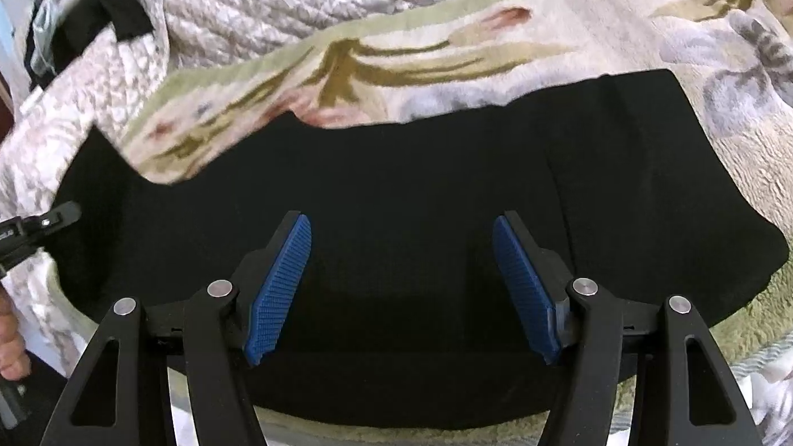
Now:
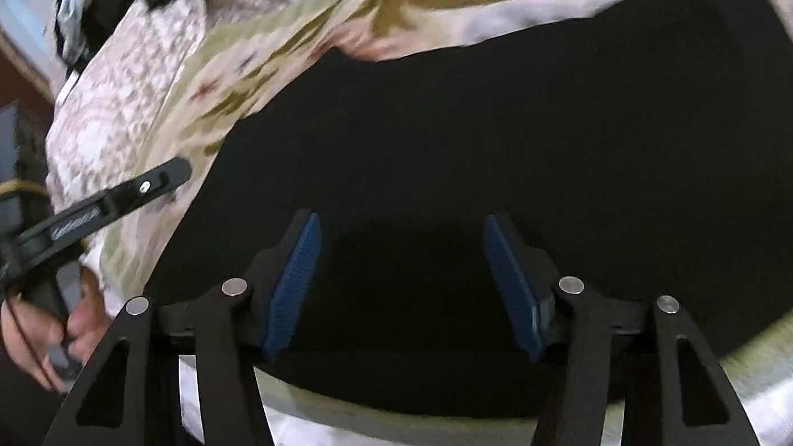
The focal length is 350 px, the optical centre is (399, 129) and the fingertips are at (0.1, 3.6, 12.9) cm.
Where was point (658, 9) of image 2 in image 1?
[567, 98]
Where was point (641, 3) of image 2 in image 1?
[552, 93]
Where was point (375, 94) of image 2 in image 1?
[320, 156]
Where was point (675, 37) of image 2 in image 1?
[583, 122]
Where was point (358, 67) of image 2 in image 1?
[305, 131]
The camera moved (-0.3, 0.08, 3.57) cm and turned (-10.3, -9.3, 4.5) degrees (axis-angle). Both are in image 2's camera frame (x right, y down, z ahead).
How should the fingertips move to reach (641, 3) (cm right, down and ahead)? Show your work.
Match in image 1: (552, 93)
Lens distortion: too large to triangulate
Estimated depth ≈ 15.3 cm
Right of the camera ≈ 13.7 cm
Down from the camera ≈ -7.1 cm
From the fingertips = (right, down, depth) - fingertips = (13.7, -7.1, 15.3) - (0.1, 3.6, 12.9) = (13.6, -10.7, 2.4) cm
Would closing now pinch that exact spot? no
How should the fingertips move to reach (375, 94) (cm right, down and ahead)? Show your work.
Match in image 1: (320, 156)
Lens distortion: small
Corrected for the turn = (320, 156) rotated by (10.3, 9.3, -4.5) degrees = (378, 97)
Shift in x = 378 - 375 = 3 px, too small to triangulate
Estimated depth ≈ 22.2 cm
Right of the camera = (x - centre x) × depth / focal length = (375 - 399) × 22.2 / 350 = -1.5 cm
Down from the camera = (y - centre y) × depth / focal length = (94 - 129) × 22.2 / 350 = -2.2 cm
From the fingertips = (right, down, depth) - fingertips = (-1.5, -2.2, 22.2) - (0.1, 3.6, 12.9) = (-1.6, -5.8, 9.3) cm
Would closing now pinch that exact spot? no
